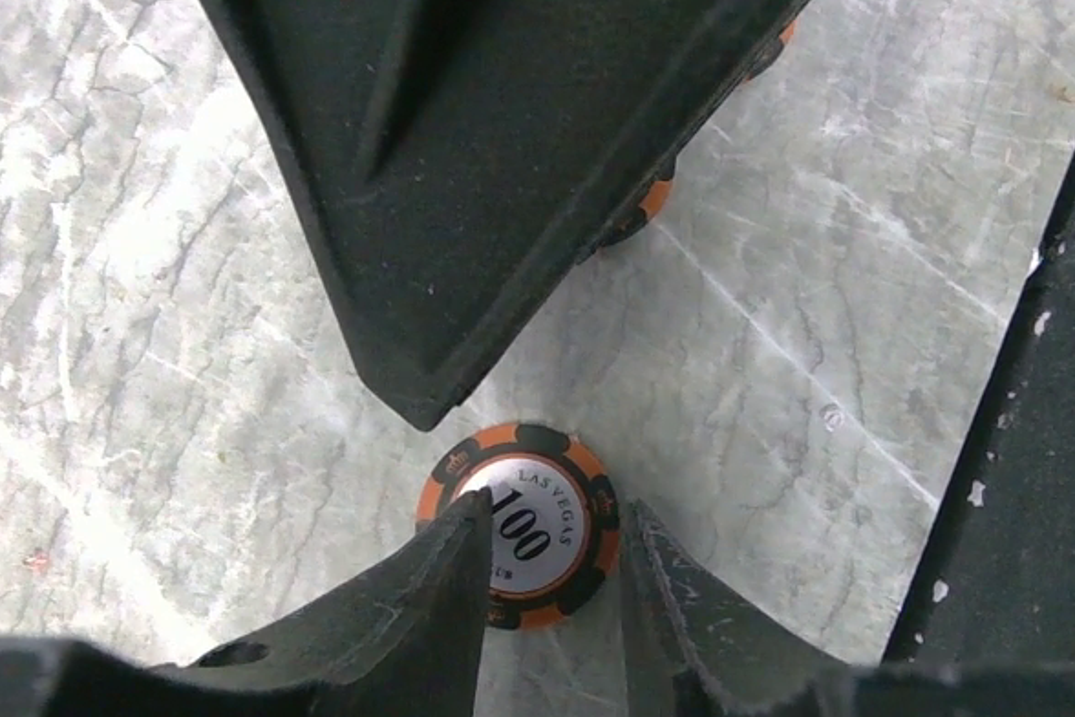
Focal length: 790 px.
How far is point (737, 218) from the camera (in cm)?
16.6
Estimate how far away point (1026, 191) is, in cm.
16.6
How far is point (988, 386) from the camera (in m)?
0.160
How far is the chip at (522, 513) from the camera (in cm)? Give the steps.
Real span: about 3.9 cm
Opposite edges: (466, 439), (589, 599)
Apparent span = sqrt((589 - 466)^2 + (599 - 439)^2) = 202 px
Distance from the camera = focal length * real span / apparent span = 790 * 3.9 / 202 = 15.3 cm
